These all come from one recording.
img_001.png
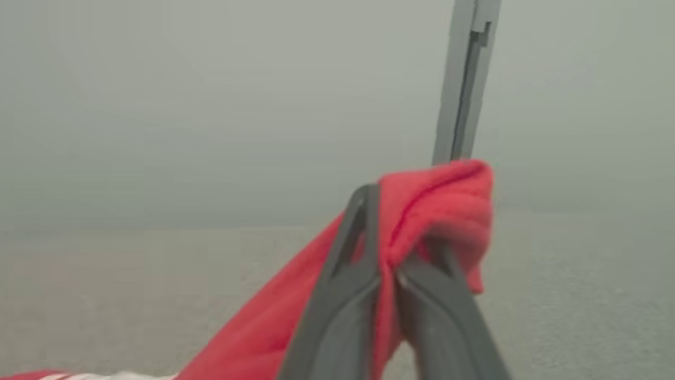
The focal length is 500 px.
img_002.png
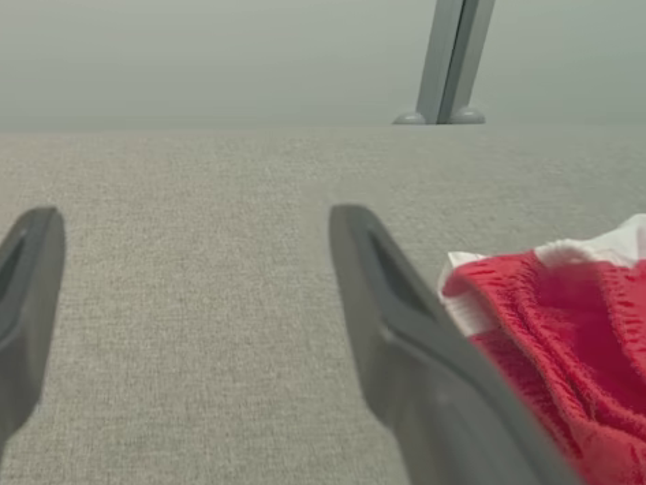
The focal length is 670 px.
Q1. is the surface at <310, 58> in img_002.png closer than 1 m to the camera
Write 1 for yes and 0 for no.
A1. 1

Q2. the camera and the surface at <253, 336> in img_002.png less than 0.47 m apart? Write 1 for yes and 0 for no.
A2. 1

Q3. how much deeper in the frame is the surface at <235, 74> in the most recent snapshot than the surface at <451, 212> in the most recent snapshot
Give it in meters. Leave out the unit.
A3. 0.349

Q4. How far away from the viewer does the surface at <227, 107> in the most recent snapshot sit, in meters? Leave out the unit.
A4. 0.744

